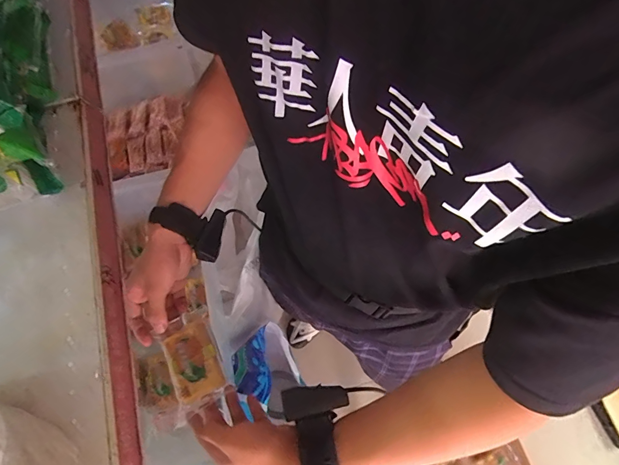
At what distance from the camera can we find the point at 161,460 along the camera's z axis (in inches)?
25.06

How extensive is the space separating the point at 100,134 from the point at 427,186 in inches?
15.80

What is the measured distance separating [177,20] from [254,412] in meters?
0.46

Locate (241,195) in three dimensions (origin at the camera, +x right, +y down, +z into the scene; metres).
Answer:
(-0.147, -0.081, 0.807)

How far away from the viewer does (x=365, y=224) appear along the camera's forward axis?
0.34 meters

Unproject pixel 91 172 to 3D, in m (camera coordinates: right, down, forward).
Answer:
(-0.255, -0.070, 0.433)

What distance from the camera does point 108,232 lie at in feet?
1.37

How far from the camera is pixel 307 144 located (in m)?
0.32

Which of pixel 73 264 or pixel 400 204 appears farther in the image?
pixel 73 264

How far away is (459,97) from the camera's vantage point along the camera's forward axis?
205mm

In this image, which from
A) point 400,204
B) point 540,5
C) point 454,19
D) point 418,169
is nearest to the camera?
point 540,5

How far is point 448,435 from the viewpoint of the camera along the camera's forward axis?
34.6 centimetres

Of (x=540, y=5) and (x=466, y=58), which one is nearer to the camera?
(x=540, y=5)

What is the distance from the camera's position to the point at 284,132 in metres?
0.32

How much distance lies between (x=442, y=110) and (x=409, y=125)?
26 millimetres

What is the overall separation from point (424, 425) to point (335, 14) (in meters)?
0.35

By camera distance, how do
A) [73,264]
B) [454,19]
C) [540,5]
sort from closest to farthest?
1. [540,5]
2. [454,19]
3. [73,264]

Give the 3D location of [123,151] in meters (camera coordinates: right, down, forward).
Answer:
(-0.406, -0.178, 0.811)

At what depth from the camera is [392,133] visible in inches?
10.15

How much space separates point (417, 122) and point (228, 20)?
0.27 m

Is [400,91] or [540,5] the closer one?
[540,5]

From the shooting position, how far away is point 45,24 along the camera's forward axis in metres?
0.43

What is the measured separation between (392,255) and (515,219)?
12.7 centimetres
